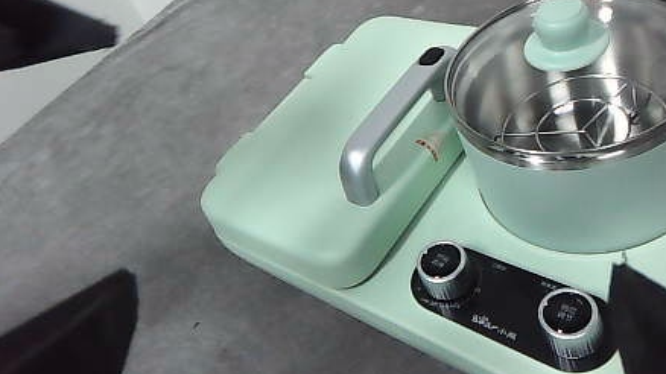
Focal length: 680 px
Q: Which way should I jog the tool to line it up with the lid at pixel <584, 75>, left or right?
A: right
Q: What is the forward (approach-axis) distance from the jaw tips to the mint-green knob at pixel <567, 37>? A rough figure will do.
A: about 28 cm
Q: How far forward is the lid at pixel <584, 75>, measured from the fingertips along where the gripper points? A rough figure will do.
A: about 30 cm
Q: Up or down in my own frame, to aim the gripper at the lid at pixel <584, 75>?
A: down
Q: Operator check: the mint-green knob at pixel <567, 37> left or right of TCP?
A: right
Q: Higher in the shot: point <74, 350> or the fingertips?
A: the fingertips
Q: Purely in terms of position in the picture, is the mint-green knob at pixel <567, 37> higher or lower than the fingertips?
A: higher
